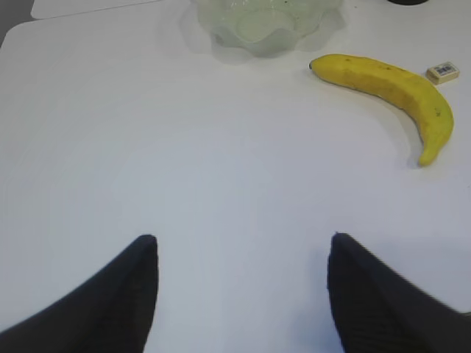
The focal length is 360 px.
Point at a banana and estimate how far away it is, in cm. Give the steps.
Pixel: (390, 87)
Endpoints: (346, 55), (446, 142)
Size in the image = sqrt((446 - 346)**2 + (142 - 55)**2) = 133 px
Actual size ~ 15.8 cm
Distance from the camera = focal length * actual size / size in the image = 360 * 15.8 / 133 = 42.8 cm
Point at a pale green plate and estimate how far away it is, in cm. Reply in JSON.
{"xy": [265, 22], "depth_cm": 57.3}
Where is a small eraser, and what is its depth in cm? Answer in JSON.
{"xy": [443, 70], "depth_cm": 45.7}
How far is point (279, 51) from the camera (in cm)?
52.4
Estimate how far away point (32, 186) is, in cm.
41.8
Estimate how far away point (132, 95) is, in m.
0.497
